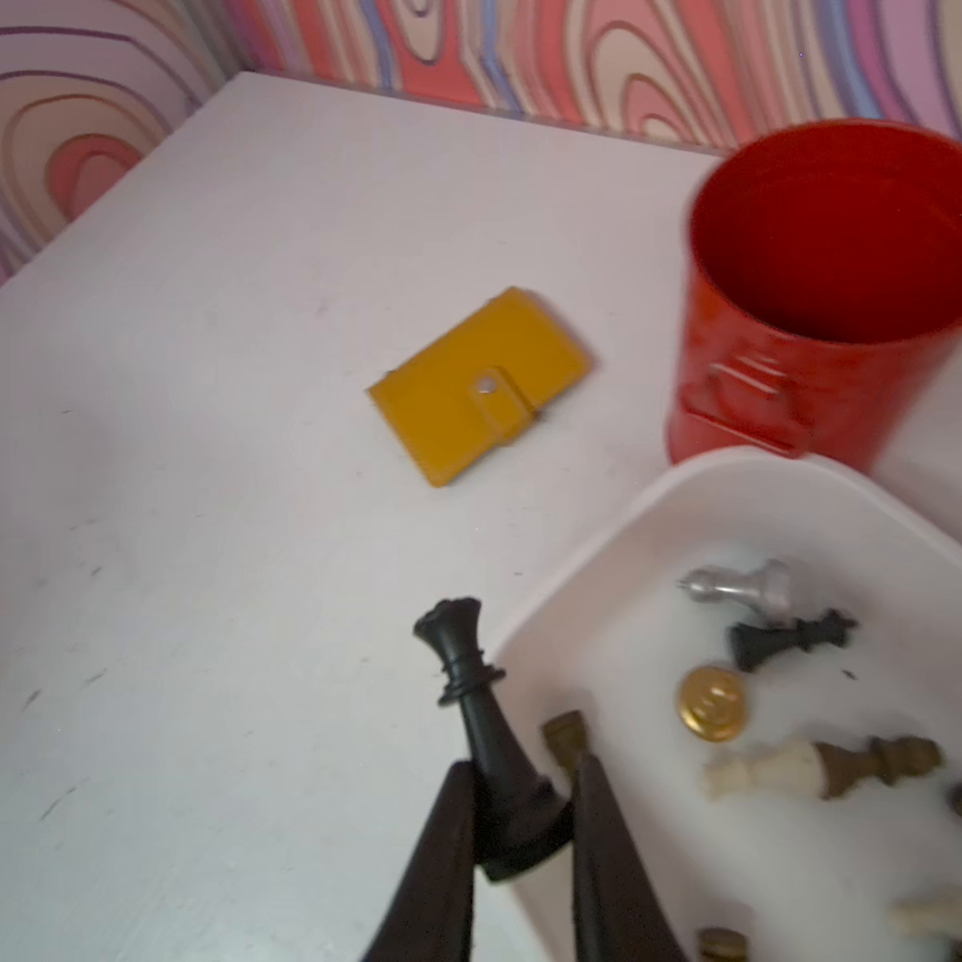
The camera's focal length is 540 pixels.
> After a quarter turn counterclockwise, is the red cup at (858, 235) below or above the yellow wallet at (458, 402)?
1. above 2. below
1
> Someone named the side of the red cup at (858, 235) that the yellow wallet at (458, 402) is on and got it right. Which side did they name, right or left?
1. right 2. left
2
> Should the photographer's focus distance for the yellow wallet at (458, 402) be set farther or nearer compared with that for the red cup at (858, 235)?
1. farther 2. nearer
1
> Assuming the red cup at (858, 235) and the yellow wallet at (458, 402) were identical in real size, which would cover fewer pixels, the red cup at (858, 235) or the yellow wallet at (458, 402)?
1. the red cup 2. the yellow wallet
2
